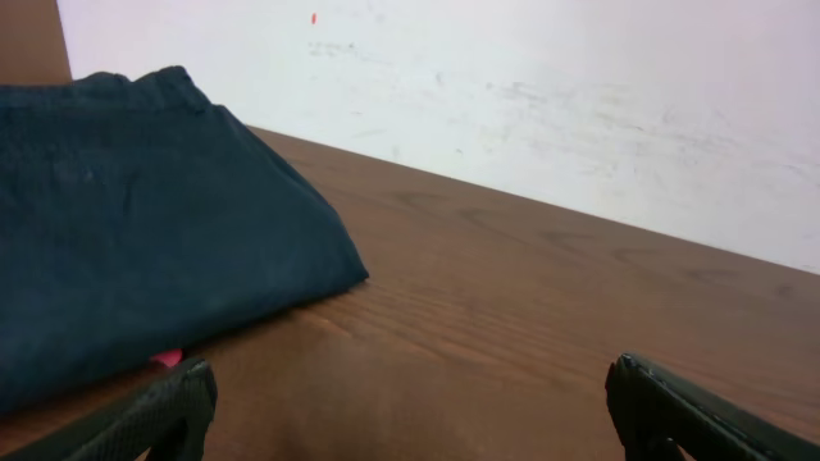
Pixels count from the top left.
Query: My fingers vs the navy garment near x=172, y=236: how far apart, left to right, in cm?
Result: 14.5 cm left or so.
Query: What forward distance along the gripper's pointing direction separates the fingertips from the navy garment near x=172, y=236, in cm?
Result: Around 15.3 cm forward.
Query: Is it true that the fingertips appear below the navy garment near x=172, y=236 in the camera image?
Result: Yes.
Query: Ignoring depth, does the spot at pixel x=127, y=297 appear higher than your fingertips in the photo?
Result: Yes.
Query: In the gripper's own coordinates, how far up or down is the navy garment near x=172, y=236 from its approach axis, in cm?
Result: Move the gripper 4.1 cm down.
